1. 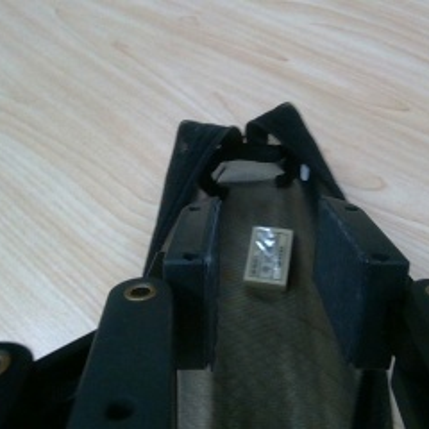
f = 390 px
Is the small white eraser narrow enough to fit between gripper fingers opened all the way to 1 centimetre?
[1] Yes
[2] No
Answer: [2] No
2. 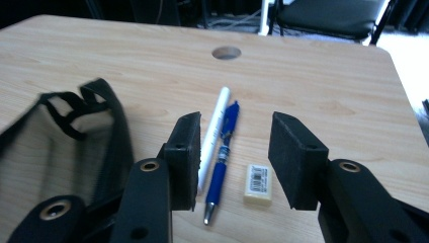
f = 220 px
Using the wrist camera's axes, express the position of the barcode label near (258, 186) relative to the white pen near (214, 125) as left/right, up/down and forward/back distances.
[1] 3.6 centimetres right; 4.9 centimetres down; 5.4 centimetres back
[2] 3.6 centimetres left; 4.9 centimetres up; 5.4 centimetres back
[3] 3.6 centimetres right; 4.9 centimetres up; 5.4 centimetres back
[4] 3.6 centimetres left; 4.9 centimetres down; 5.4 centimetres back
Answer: [1] 3.6 centimetres right; 4.9 centimetres down; 5.4 centimetres back
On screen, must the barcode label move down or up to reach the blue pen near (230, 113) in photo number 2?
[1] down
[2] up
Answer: [2] up
